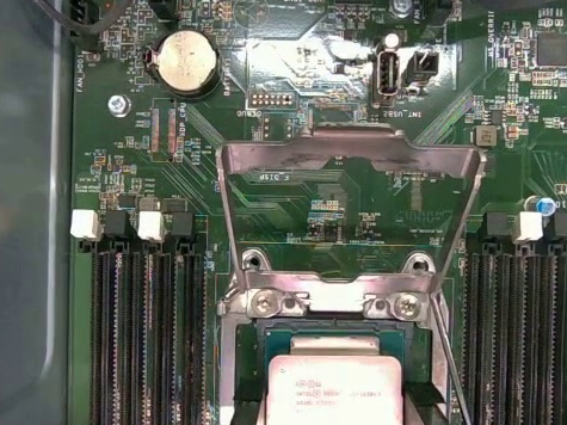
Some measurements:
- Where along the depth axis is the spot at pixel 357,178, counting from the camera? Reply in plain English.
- Somewhere near 6.3 inches.
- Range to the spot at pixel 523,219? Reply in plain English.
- Maybe 5.5 inches.
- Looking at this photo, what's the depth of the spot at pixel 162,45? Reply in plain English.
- Estimated at 6.3 inches.
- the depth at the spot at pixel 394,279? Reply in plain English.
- Around 6.2 inches.
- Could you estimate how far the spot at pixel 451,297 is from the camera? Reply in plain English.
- Estimated at 6.2 inches.
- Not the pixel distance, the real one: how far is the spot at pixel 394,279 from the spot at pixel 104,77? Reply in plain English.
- Close to 4.8 inches.
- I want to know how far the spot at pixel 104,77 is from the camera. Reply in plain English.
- 6.6 inches, roughly.
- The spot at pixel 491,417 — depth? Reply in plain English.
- It's roughly 6.1 inches from the lens.
